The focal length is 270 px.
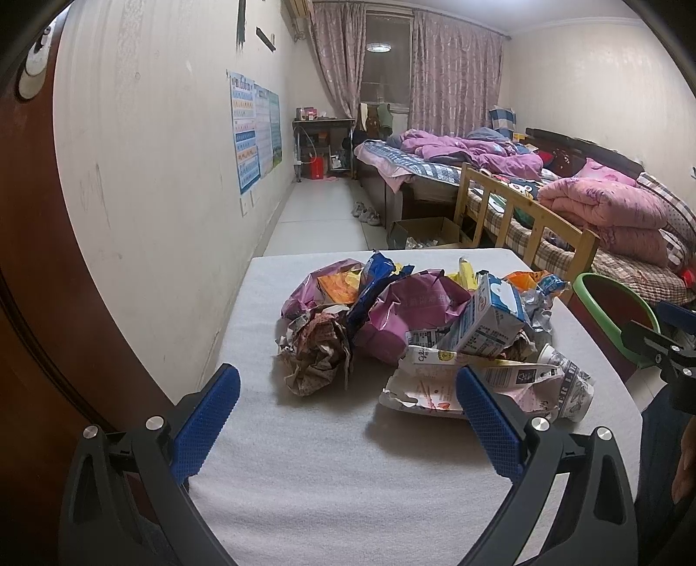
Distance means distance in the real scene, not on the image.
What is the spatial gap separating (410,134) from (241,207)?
133.9 centimetres

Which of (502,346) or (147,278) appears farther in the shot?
(147,278)

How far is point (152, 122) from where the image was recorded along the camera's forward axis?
391 millimetres

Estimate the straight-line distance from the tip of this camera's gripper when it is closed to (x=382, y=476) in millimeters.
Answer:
133

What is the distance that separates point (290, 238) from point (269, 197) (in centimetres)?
32.4

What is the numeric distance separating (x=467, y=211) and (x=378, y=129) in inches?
94.56

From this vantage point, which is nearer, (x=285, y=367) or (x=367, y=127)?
(x=285, y=367)

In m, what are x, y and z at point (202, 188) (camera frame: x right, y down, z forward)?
(-0.467, -0.336, 0.716)

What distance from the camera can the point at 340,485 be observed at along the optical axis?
0.588ft

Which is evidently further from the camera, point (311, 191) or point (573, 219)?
point (311, 191)

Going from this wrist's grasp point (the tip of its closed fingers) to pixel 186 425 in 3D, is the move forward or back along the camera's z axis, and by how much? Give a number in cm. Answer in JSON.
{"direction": "back", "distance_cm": 6.7}

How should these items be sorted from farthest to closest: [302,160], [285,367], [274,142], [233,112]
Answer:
[302,160], [274,142], [233,112], [285,367]

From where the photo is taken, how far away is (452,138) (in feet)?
5.163

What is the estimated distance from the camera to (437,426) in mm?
222

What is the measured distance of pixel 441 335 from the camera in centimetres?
25.0

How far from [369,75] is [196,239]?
317.0cm

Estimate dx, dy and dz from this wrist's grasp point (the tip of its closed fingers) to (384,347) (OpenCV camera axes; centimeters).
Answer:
(3.5, 1.6, 12.3)

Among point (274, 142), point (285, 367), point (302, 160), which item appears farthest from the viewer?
point (302, 160)

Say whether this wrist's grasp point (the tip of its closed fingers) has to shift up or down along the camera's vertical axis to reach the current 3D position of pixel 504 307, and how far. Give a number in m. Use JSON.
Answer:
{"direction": "up", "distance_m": 0.024}

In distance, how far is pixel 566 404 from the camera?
0.633ft

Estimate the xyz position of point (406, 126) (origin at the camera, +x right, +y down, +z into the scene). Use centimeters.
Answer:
(74.2, -213.9, 287.3)

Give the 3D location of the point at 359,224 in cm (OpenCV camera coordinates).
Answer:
(7.3, -47.2, 178.0)

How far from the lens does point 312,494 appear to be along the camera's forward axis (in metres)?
0.171

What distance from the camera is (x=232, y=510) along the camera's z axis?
0.489 ft

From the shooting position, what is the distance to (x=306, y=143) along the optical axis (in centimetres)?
275.1

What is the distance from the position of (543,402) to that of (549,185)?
1294mm

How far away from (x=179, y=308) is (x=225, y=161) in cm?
62.7
